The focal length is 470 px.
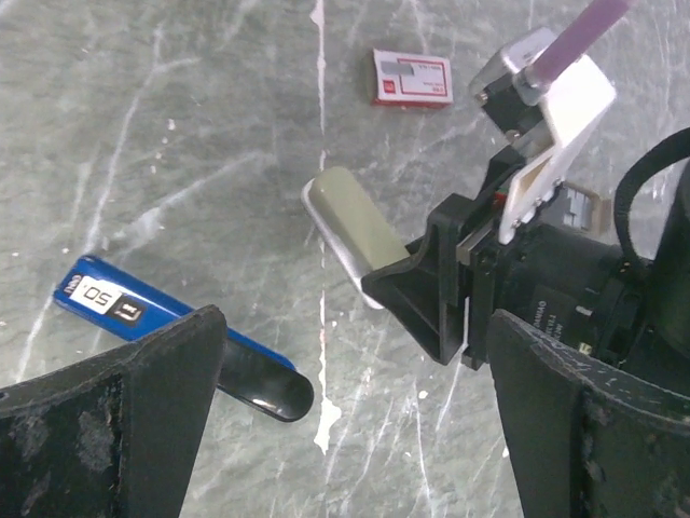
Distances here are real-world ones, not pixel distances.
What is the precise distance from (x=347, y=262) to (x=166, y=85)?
0.16 m

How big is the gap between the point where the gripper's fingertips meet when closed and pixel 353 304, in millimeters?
195

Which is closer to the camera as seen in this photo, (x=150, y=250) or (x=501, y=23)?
(x=150, y=250)

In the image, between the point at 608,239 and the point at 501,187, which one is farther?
the point at 608,239

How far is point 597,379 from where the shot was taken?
0.09 metres

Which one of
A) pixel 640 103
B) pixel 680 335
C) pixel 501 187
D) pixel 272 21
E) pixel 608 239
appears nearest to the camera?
pixel 680 335

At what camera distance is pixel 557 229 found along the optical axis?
0.700 ft

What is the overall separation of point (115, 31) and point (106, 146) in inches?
2.73

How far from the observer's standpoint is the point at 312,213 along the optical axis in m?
0.31

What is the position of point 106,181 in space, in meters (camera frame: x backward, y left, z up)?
(-0.280, 0.139, 0.045)

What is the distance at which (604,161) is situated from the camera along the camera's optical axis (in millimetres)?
468

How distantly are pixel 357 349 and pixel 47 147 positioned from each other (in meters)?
0.23

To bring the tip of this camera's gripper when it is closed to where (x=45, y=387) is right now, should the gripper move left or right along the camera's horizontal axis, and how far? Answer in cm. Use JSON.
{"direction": "left", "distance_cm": 5.6}

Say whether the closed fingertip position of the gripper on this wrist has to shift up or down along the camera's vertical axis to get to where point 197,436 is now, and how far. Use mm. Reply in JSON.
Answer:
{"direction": "down", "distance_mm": 30}

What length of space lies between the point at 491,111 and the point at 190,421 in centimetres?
14.8

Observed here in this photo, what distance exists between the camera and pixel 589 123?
0.17 meters

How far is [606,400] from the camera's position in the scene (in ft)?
0.24

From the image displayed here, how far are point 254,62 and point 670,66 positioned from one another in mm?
500

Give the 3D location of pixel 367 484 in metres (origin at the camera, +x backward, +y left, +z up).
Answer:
(-0.342, -0.017, -0.167)

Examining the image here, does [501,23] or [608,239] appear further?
[608,239]

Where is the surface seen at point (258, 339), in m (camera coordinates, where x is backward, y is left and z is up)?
(-0.313, 0.057, -0.053)

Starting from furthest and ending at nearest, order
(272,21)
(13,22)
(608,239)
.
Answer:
(608,239), (272,21), (13,22)

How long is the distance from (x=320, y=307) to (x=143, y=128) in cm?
16.0

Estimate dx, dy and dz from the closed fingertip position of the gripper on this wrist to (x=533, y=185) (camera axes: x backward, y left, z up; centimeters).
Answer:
(-3.4, -7.3, 4.8)

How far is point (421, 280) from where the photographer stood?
9.86 inches

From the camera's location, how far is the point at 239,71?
315 mm

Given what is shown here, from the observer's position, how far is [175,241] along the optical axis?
0.29 m
